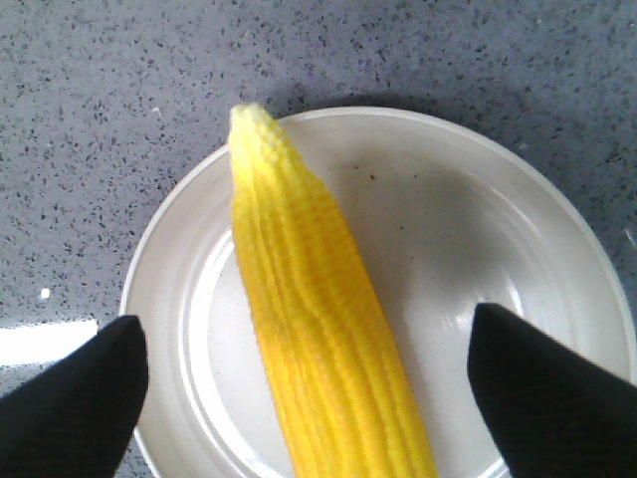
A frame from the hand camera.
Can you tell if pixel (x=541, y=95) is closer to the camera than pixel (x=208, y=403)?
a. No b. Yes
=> b
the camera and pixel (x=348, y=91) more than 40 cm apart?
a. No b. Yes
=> a
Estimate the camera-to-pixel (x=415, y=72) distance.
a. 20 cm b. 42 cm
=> a
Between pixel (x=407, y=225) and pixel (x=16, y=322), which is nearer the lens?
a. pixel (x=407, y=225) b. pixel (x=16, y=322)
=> a
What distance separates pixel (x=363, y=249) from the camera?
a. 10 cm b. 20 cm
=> b
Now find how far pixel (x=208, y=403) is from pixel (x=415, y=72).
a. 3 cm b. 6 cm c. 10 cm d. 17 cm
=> d
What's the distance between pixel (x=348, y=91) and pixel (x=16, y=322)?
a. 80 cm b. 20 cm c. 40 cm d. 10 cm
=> b
